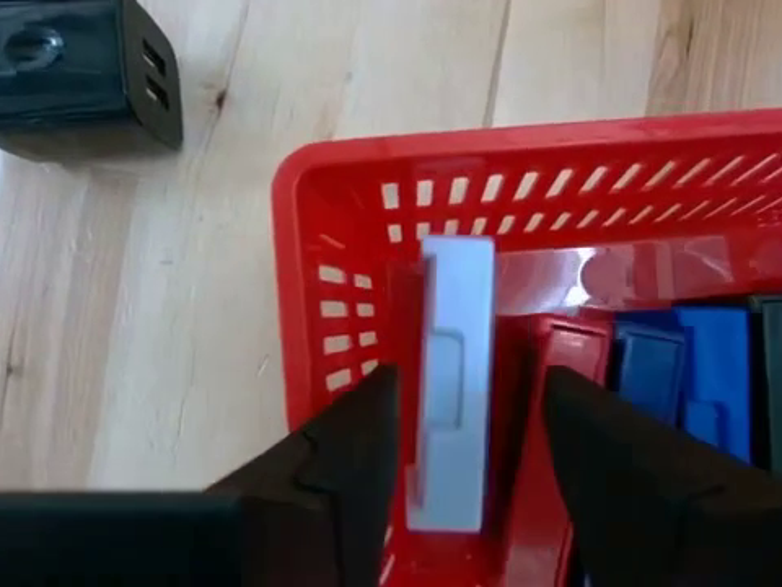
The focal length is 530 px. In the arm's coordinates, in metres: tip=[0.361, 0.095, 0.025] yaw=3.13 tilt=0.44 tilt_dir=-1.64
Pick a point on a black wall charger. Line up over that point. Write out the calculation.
Black wall charger: at (59, 82)
Where the gripper would land: (474, 386)
Offset right in the image ~ -0.090 m
Offset up in the image ~ 0.065 m
Image right, in the arm's axes = (cos(yaw), sin(yaw)) = (cos(3.13), sin(3.13)) = (-1.000, 0.012)
Image up, in the arm's axes = (-sin(yaw), cos(yaw)) = (-0.012, -1.000)
Move = offset right * image right + offset up * image up = -0.090 * (-1.000, 0.012) + 0.065 * (-0.012, -1.000) = (0.089, -0.066) m
New position = tip + move = (0.361, 0.095) + (0.089, -0.066) = (0.450, 0.029) m
Length of the move = sqrt(0.089**2 + (-0.066)**2) = 0.111 m
Already lined up (within 0.02 m)? 0.111 >= 0.02, so no
